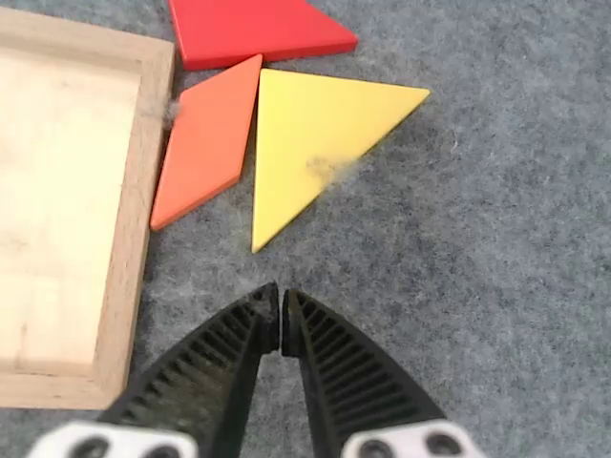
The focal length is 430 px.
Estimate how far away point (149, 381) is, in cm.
8.8
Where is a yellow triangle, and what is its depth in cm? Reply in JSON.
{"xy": [305, 134], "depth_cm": 15.7}
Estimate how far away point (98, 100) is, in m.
0.145
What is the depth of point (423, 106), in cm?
17.8
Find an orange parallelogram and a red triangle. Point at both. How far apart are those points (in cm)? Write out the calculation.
Orange parallelogram: at (208, 138), depth ≈ 14.8 cm
Red triangle: at (253, 29), depth ≈ 16.2 cm
Offset across the image ≈ 4.6 cm
Depth offset = 16.2 - 14.8 = 1.4 cm
Total distance = sqrt(offset across the image^2 + depth offset^2) = sqrt(4.6^2 + 1.4^2) = 4.8 cm
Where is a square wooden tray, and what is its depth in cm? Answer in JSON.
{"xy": [57, 191], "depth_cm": 13.8}
